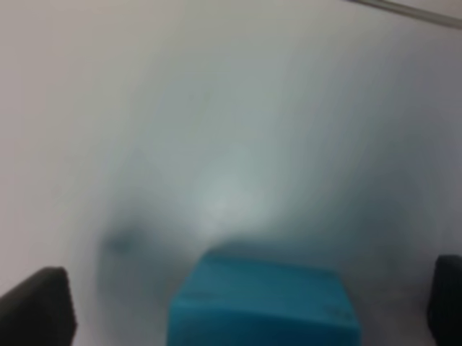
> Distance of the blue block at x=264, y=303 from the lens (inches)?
4.3 inches.
